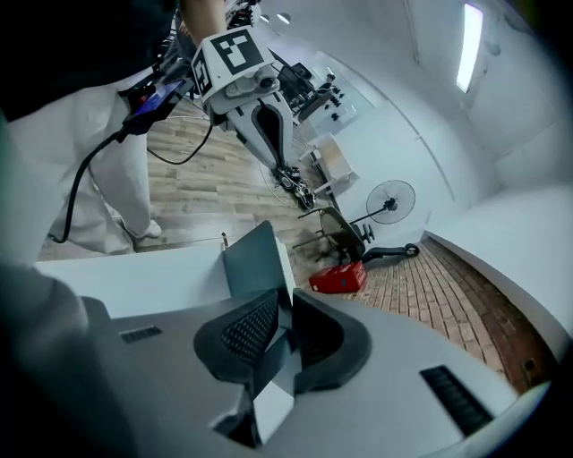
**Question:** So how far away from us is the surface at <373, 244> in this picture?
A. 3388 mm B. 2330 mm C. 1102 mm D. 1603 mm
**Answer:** B. 2330 mm

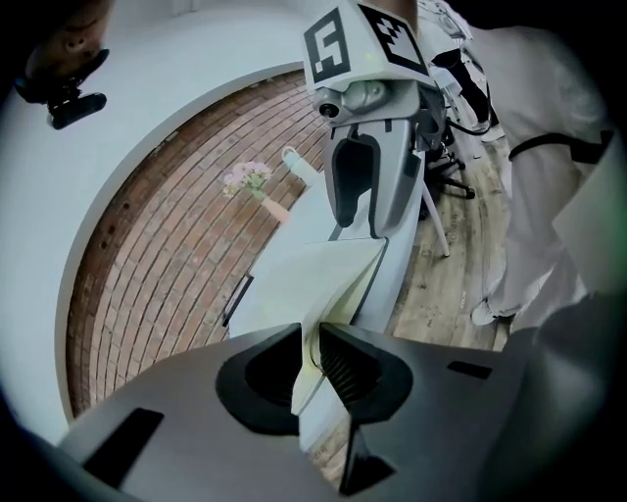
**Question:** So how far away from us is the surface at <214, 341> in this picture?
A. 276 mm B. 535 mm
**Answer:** B. 535 mm

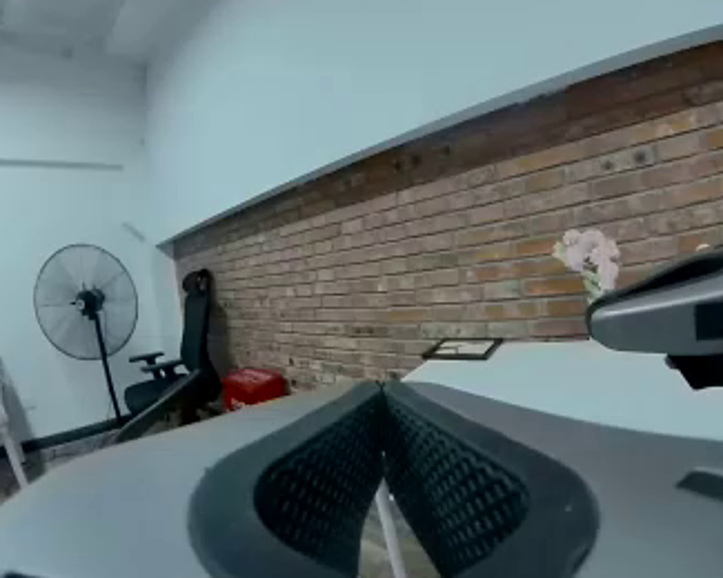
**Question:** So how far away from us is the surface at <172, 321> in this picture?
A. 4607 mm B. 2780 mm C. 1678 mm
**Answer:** B. 2780 mm

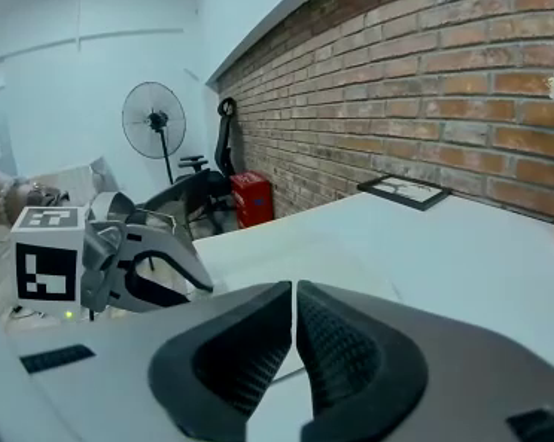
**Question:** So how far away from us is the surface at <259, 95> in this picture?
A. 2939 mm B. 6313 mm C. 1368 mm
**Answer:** C. 1368 mm

